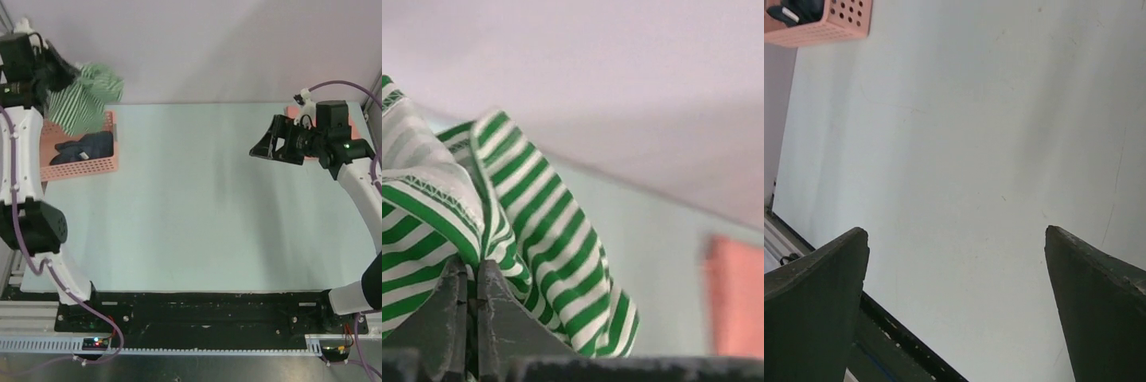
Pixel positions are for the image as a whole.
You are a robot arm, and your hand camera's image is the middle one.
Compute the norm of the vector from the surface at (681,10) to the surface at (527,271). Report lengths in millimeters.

338

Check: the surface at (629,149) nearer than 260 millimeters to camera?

no

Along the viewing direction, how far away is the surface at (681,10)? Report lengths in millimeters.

421

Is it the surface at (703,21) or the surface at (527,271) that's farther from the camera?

surface at (703,21)

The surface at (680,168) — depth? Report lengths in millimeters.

710

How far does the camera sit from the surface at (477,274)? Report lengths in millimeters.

123

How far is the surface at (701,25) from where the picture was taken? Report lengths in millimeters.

439

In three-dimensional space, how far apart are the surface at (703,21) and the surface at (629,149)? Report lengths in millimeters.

238

